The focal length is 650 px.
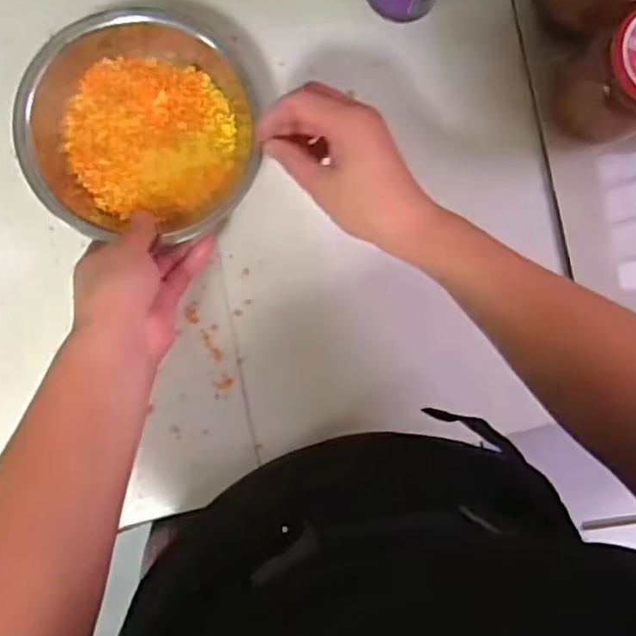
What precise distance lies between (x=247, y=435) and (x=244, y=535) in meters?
0.158

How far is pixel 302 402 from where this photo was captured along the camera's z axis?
0.547 metres

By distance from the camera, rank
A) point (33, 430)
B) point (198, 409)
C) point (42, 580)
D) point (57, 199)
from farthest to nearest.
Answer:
point (198, 409) > point (57, 199) > point (33, 430) > point (42, 580)

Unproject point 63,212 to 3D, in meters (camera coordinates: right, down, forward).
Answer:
(-0.186, -0.079, 0.492)

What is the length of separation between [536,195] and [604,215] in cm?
162.4

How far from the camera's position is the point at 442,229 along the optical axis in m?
0.393

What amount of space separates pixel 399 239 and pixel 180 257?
0.181 metres

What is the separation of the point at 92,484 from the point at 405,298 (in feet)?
0.976

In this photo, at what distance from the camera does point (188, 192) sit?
1.705 feet

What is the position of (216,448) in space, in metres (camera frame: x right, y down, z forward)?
(-0.080, 0.104, 0.545)

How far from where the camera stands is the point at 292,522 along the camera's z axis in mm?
372

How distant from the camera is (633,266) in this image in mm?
1909

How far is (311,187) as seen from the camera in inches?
16.20

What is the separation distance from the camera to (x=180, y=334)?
540mm

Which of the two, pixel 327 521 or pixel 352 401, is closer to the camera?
pixel 327 521

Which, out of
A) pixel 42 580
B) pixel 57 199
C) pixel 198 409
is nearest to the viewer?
pixel 42 580

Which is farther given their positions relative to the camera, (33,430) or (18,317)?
(18,317)

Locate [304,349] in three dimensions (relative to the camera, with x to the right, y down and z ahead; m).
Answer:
(-0.010, 0.025, 0.547)

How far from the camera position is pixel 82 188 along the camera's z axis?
0.514 meters

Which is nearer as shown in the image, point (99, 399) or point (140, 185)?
point (99, 399)

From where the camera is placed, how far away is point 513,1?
0.548 meters

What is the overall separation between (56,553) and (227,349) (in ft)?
0.789

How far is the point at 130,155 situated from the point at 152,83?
0.205ft
